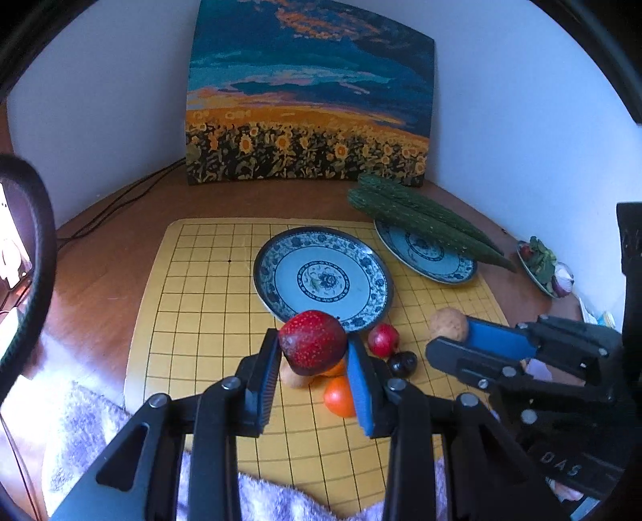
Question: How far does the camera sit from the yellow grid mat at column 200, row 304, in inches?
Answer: roughly 8.7 in

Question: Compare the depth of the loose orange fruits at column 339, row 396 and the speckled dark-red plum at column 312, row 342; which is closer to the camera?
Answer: the speckled dark-red plum

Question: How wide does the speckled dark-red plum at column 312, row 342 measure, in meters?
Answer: roughly 0.029 m

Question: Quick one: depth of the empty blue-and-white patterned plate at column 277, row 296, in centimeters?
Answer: roughly 23.6 cm

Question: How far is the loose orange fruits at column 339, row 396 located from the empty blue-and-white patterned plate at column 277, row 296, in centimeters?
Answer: roughly 11.4 cm

